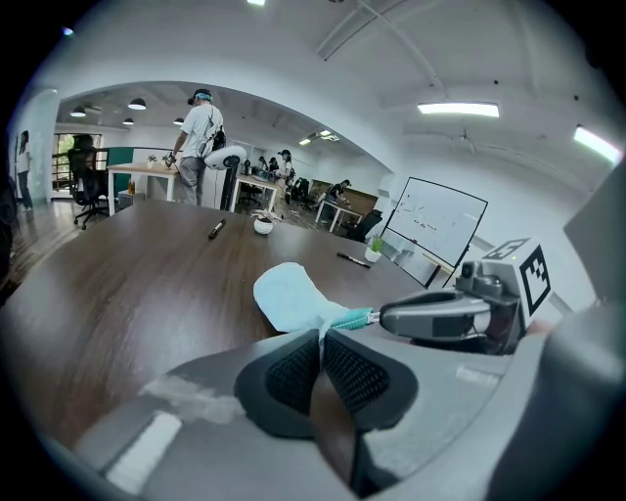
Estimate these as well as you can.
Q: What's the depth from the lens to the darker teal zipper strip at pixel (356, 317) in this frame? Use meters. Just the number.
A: 0.147
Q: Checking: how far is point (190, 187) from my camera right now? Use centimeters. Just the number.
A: 118.9
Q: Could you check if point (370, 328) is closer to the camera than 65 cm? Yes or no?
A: Yes.
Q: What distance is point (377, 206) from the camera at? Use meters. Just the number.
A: 3.515
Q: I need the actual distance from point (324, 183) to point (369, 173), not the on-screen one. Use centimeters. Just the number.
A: 169.1
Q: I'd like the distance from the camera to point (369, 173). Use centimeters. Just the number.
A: 369.6
